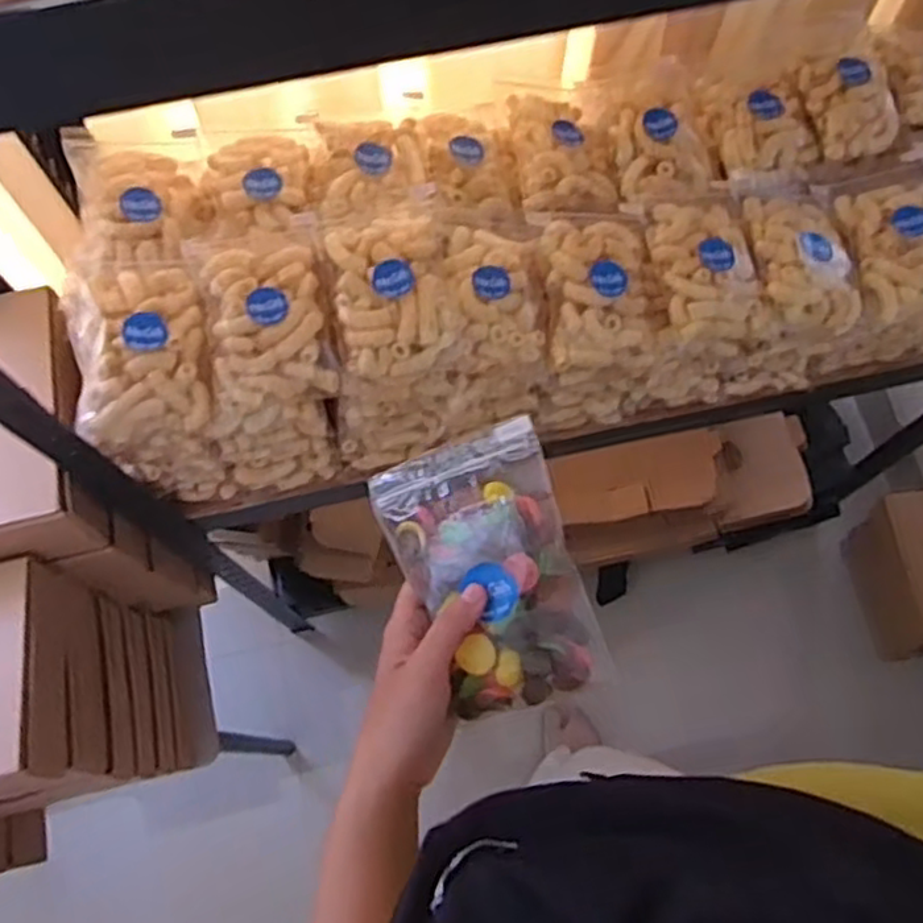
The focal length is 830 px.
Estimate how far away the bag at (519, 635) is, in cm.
43.1
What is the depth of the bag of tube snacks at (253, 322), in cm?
59.3
